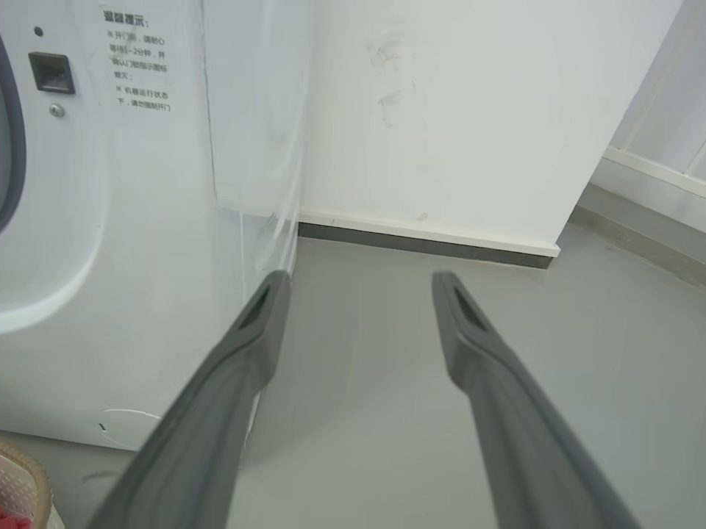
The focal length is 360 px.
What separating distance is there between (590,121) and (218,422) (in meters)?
0.939

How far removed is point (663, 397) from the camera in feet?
2.221

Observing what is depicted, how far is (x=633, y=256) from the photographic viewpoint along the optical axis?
109.7cm

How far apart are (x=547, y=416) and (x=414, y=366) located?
0.632 m

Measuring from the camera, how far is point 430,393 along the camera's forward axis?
0.633 m

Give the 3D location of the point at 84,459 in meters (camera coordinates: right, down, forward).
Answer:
(-0.356, 0.260, 0.473)

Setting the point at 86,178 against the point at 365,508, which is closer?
the point at 86,178

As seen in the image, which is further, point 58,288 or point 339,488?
point 339,488

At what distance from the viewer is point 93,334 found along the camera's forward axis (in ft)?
1.067

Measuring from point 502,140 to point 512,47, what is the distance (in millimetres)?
184

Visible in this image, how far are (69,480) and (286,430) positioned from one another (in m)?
0.281

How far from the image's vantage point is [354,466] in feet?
1.701

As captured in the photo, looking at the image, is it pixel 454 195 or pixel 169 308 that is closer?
pixel 169 308

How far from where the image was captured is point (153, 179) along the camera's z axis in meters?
0.232

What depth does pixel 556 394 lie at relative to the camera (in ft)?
2.144

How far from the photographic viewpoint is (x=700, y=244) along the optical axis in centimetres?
111.0

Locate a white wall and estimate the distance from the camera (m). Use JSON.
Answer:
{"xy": [461, 111], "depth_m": 0.772}

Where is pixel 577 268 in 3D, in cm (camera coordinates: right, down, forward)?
(63.4, 1.1, 100.9)
